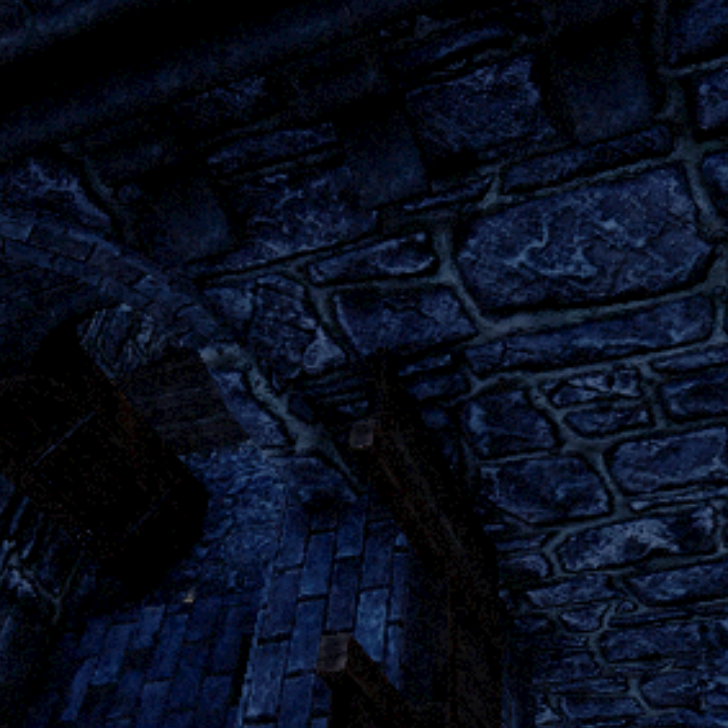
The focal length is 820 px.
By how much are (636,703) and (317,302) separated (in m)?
5.27

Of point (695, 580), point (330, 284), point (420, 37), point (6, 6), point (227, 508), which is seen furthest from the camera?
point (227, 508)

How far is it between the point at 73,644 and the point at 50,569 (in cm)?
66

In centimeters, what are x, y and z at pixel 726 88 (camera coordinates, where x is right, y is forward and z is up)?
(155, 338, 118)

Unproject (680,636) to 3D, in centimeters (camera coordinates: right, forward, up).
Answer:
(254, 657, -216)

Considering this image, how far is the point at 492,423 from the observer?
5008 mm

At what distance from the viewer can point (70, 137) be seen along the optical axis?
3428mm

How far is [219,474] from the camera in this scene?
8.51m

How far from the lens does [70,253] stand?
429 centimetres

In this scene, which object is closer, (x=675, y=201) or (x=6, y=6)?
(x=6, y=6)

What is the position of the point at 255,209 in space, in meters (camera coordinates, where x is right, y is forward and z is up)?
(-0.52, 4.07, 0.77)

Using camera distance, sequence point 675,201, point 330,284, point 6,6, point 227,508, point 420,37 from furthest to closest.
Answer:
point 227,508, point 330,284, point 675,201, point 420,37, point 6,6

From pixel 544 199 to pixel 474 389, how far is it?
4.44 ft

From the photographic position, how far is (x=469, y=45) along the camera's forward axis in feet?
11.0

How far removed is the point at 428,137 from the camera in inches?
145

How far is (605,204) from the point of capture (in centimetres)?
384

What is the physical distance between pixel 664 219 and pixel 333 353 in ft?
6.36

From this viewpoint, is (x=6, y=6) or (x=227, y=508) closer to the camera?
(x=6, y=6)

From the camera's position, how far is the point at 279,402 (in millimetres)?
4851

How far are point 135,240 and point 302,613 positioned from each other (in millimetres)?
2379

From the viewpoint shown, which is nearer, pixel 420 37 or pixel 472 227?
pixel 420 37

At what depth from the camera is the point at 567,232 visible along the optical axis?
13.1 ft

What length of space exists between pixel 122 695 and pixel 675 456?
446 centimetres
